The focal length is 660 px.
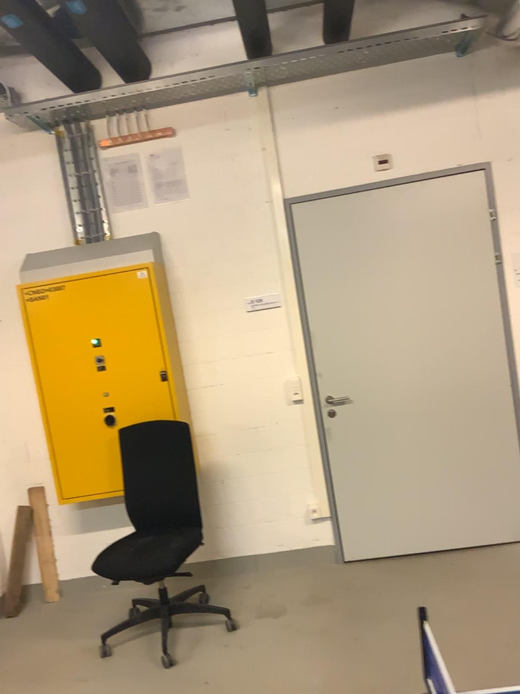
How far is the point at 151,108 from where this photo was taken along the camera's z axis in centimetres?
380

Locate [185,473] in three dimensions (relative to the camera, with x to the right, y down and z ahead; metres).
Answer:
(-0.41, 0.70, 3.62)

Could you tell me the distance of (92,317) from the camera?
149 inches

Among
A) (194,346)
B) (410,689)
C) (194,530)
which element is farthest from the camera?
(194,346)

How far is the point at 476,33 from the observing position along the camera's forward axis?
3588 millimetres

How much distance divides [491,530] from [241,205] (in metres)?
2.47

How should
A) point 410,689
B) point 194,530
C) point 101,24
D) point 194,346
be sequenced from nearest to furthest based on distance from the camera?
point 410,689 < point 101,24 < point 194,530 < point 194,346

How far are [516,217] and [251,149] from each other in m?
1.60

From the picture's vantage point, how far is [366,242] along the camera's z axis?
393 cm

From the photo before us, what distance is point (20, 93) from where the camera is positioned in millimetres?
3958

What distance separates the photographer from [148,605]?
3.83m

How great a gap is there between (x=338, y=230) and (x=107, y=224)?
55.1 inches

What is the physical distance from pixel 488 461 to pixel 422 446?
1.31ft

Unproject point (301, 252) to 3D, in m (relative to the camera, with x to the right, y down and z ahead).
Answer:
(0.25, -0.56, 3.96)

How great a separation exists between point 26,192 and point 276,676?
3071 millimetres

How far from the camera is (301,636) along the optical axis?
3.23 meters

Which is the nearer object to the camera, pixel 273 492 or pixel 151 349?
pixel 151 349

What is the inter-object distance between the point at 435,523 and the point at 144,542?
1.76 metres

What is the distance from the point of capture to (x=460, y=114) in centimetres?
386

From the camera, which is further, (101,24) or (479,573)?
(479,573)

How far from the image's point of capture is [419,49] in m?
3.59

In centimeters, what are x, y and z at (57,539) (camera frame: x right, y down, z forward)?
(-129, 123, 420)
